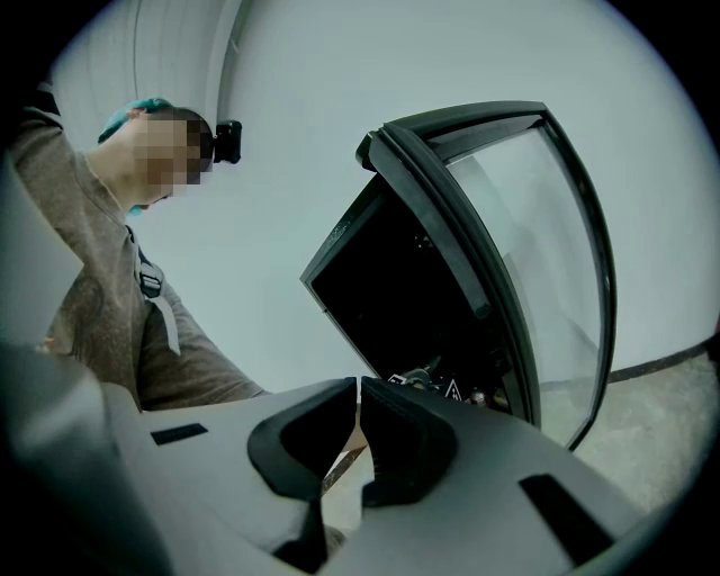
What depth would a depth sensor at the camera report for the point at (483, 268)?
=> 118mm
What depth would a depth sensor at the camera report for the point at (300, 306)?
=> 991mm
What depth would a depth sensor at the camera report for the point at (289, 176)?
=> 789mm
